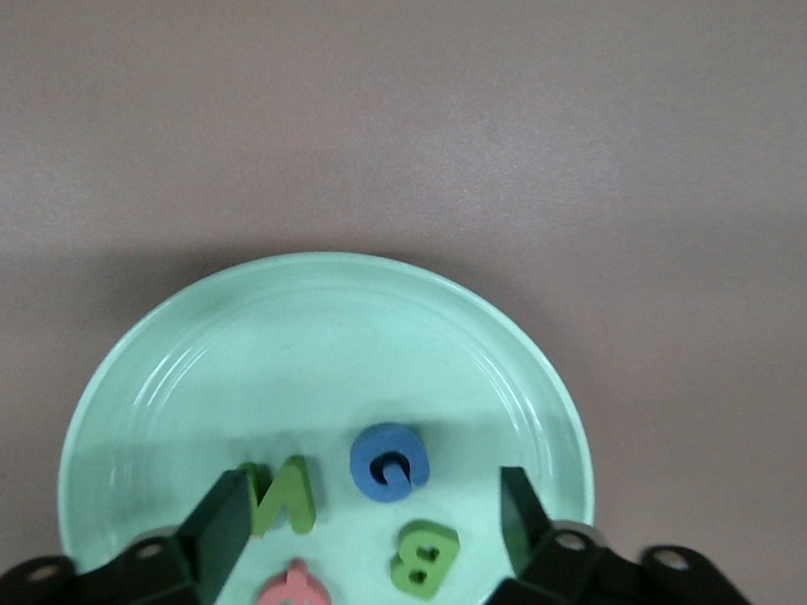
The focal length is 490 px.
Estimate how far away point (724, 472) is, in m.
0.208
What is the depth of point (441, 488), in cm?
20.2
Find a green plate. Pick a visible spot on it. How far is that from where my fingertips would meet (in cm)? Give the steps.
Where the fingertips would meet: pixel (374, 482), depth ≈ 16.4 cm
Green plate: pixel (293, 352), depth ≈ 19.2 cm
Forward = object depth - fingertip depth = 19.2 - 16.4 = 2.8 cm
Right of the fingertips ≈ -3.4 cm
Down from the fingertips ≈ -4.1 cm
Total distance = √(forward² + right² + down²) = √(2.8² + (-3.4)² + (-4.1)²) = 6.0 cm
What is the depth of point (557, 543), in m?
0.107
